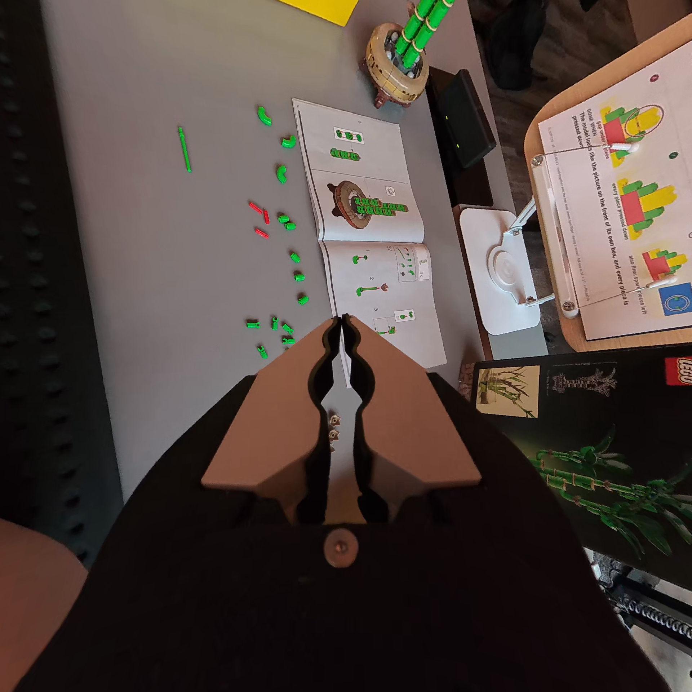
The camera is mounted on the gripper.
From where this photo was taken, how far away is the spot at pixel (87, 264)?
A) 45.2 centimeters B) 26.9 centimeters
B)
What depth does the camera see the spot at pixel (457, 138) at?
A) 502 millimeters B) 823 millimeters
A)
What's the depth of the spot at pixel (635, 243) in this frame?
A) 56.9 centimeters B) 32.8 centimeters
B)
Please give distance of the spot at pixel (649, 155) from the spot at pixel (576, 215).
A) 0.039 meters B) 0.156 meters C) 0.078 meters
C)
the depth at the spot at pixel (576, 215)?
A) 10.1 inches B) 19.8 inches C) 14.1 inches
C)
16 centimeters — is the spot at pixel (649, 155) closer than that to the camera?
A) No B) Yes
A)
